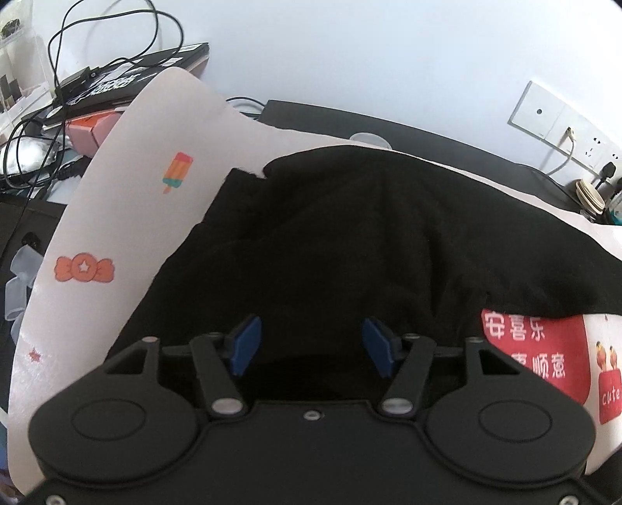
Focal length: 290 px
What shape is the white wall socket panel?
a long rectangle
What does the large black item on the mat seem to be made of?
soft fabric
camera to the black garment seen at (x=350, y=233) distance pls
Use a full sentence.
Along the camera's viewing axis, the black garment seen at (x=350, y=233) is 26.0 cm out.
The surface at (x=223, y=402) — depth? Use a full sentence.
From where the picture was taken, the surface at (x=223, y=402) is about 6.0 cm away.
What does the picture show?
A black gripper with blue-tipped fingers faces a piece of black cloth spread on a pale mat with colourful printed designs, with cables and wall sockets behind it.
